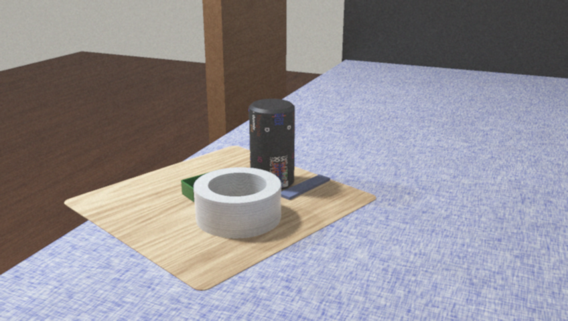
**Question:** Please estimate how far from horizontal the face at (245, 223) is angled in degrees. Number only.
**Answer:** 90

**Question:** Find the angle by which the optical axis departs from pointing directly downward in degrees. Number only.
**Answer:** 68

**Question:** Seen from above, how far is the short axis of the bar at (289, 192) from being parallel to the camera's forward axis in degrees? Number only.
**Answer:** 48

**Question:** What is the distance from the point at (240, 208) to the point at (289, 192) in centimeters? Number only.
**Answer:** 14.0

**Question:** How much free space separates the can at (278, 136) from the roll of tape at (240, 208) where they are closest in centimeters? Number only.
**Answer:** 3.2

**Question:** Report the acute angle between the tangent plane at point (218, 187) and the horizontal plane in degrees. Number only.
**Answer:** 90

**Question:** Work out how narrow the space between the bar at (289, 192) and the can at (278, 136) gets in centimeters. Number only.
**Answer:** 0.6

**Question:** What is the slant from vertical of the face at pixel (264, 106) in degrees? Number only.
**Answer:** 89

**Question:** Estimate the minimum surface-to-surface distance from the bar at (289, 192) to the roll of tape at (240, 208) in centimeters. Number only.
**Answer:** 2.8

